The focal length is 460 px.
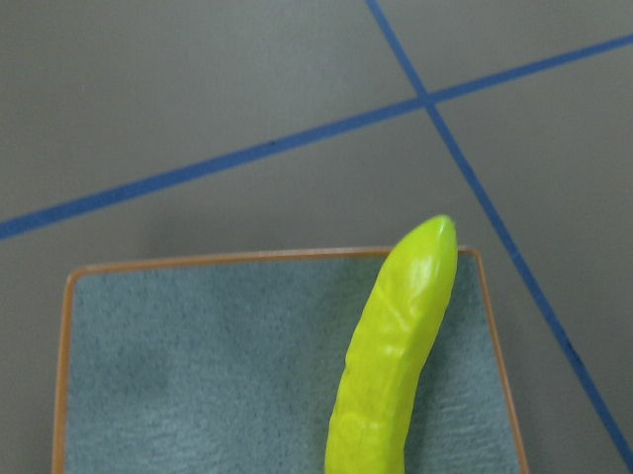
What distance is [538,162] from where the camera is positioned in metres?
0.378

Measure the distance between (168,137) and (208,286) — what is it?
0.127 meters

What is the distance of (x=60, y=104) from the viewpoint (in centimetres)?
28.6

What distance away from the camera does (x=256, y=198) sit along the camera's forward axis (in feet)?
0.990

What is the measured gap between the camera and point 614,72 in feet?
1.451

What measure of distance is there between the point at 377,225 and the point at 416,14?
20.3 cm

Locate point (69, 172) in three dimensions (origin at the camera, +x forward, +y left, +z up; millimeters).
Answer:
(274, 148, 40)

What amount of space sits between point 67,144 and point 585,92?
1.412 ft

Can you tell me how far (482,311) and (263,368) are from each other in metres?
0.121

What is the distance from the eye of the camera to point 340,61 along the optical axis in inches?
14.00

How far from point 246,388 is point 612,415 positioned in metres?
0.271

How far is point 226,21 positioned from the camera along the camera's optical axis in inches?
13.33

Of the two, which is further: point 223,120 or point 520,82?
point 520,82

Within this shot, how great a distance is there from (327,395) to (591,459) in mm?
210

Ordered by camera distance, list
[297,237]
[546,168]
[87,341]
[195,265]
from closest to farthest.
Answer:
[87,341]
[195,265]
[297,237]
[546,168]

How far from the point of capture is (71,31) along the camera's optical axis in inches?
11.93

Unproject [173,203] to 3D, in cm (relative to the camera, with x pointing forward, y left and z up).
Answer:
(28.6, 8.9, 2.2)

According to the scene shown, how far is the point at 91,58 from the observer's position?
0.986 feet

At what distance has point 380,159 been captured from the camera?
13.29 inches

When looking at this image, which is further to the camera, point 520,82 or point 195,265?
point 520,82

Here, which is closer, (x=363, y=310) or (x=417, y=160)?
(x=363, y=310)

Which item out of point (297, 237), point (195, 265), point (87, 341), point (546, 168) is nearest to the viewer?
point (87, 341)

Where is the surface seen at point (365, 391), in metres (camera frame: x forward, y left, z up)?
(0.210, -0.022, -0.070)
